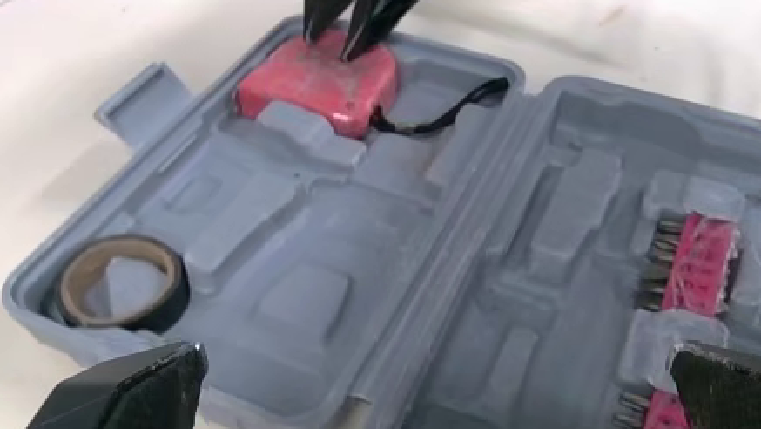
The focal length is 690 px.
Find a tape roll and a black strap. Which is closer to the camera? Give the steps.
Tape roll: pixel (84, 271), depth ≈ 23.7 cm
Black strap: pixel (498, 86), depth ≈ 29.3 cm
Depths: 23.7 < 29.3
Closer to the camera: tape roll
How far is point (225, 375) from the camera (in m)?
0.212
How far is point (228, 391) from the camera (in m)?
0.209
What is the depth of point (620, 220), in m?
0.248
